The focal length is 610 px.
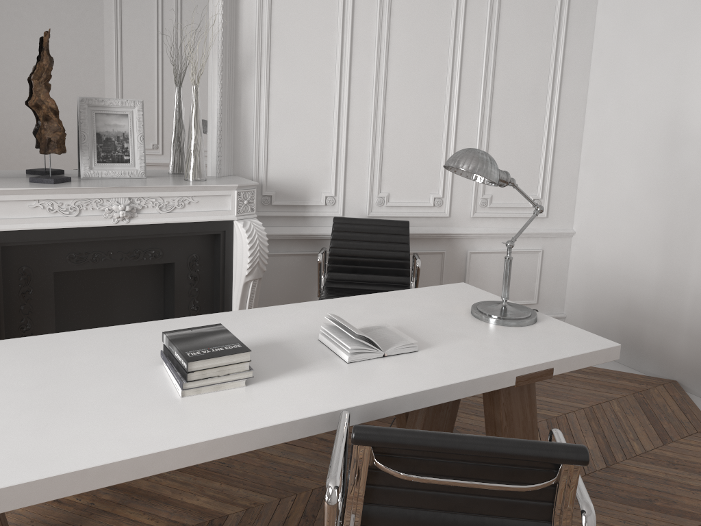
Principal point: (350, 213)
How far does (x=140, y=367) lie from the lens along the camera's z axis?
6.13 ft

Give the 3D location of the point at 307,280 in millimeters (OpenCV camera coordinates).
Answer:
(-287, 440, 4001)

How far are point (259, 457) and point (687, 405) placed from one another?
2.46 m

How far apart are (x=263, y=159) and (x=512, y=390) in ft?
7.28

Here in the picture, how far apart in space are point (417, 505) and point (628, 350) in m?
3.25

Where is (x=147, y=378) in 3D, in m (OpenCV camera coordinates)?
(-0.60, 0.49, 1.80)

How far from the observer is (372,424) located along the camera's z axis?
10.1 ft

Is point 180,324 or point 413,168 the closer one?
point 180,324

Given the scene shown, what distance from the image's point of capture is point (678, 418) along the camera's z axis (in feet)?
10.8

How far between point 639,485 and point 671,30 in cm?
267

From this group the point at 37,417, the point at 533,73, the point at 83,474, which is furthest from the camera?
the point at 533,73

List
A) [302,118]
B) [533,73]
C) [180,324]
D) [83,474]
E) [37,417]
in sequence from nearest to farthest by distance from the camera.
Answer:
[83,474]
[37,417]
[180,324]
[302,118]
[533,73]

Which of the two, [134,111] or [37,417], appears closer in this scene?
[37,417]

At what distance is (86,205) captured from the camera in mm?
2988

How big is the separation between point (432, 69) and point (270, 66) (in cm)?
107

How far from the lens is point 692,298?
12.1 ft

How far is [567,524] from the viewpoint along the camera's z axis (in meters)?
1.31

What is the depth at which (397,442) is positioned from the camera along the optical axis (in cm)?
122

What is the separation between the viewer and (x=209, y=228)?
3307 millimetres

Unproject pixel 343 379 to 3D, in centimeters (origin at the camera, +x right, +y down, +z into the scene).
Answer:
(-2, 51, 185)

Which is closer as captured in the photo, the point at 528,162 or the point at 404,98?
the point at 404,98

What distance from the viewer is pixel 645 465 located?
9.28 ft

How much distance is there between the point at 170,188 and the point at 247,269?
23.7 inches
